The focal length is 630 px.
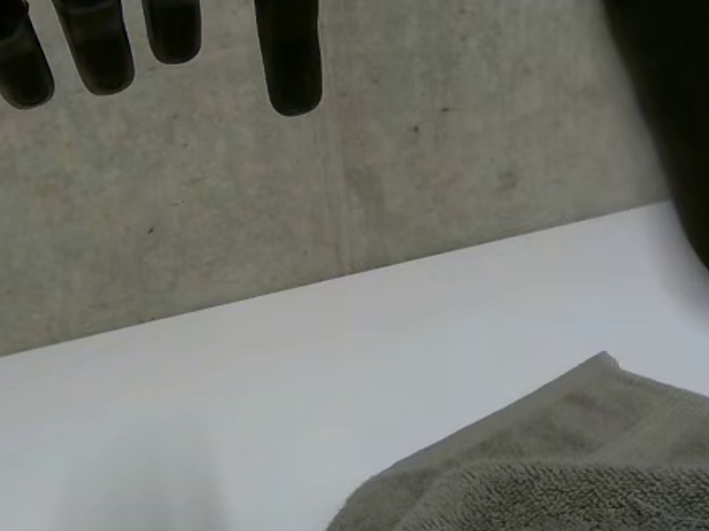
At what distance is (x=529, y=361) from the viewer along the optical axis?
51.1cm

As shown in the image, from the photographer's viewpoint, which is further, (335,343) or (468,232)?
(468,232)

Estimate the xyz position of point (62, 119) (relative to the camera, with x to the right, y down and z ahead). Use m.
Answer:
(-0.284, -0.142, 0.590)

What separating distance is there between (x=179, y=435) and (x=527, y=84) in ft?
1.790

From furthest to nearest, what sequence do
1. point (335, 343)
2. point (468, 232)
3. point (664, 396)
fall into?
point (468, 232), point (335, 343), point (664, 396)

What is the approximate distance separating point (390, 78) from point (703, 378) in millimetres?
416

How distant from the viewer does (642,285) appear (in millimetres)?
618

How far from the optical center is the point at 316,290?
2.318 feet

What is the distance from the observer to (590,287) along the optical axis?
62.8 centimetres

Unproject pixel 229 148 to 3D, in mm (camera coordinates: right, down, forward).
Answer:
(-131, -122, 653)

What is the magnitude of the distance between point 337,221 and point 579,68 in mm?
335

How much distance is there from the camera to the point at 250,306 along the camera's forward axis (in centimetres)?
68.8

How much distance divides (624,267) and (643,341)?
163 millimetres

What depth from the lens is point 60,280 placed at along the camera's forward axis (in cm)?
63.6

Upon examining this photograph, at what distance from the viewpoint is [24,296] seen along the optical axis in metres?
0.628

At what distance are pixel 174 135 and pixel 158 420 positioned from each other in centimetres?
29.3

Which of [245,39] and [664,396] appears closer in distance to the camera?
[664,396]

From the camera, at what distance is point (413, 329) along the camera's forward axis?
1.941 feet

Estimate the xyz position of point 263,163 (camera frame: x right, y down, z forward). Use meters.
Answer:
(-0.098, -0.109, 0.670)

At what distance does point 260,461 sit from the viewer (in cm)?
43.2

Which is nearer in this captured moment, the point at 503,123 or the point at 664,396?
the point at 664,396

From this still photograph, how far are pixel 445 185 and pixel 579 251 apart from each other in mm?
164

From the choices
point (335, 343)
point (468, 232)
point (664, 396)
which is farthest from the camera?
point (468, 232)
